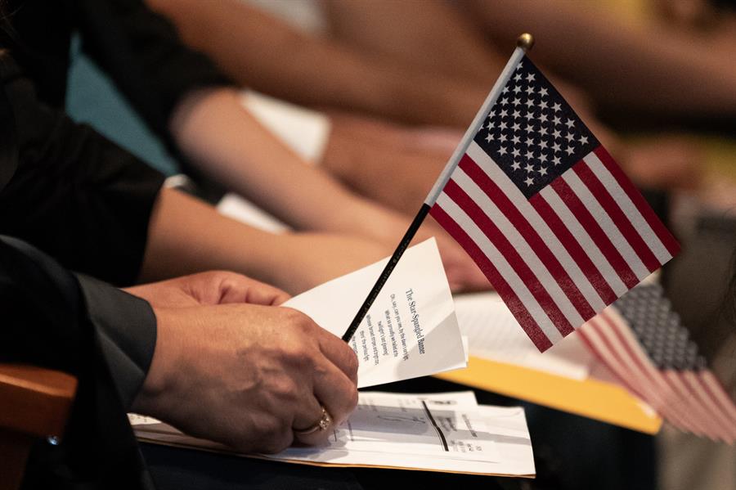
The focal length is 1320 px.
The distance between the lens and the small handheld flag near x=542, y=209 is 31.4 in.
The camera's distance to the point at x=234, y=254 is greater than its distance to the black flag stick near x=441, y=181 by 9.1 in.
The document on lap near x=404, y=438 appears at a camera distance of 31.3 in.
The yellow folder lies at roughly 38.3 in from the camera.
